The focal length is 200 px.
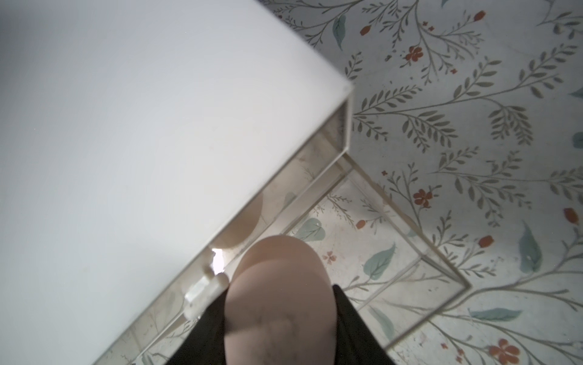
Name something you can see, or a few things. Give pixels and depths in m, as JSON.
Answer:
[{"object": "pale pink earphone case", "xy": [280, 293], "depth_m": 0.072}]

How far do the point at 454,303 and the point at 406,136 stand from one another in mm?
123

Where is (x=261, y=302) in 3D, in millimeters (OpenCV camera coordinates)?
(-7, 40, 71)

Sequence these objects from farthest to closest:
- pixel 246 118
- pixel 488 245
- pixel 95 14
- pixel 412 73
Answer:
pixel 412 73
pixel 488 245
pixel 95 14
pixel 246 118

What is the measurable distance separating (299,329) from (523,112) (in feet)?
0.692

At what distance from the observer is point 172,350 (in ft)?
0.711

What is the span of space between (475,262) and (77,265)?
0.737ft

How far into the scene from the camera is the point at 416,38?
0.176 metres

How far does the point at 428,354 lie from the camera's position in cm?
15.2

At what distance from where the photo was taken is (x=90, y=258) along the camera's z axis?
0.206 feet

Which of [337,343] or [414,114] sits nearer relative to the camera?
[337,343]

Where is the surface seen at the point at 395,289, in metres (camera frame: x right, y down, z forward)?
(0.090, 0.081, 0.162)

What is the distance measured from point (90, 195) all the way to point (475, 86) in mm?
244

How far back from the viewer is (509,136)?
0.151m

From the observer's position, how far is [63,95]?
2.91 inches

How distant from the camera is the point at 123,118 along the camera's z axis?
0.208ft

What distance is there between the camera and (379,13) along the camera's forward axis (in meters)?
0.188

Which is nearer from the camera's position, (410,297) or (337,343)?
(337,343)
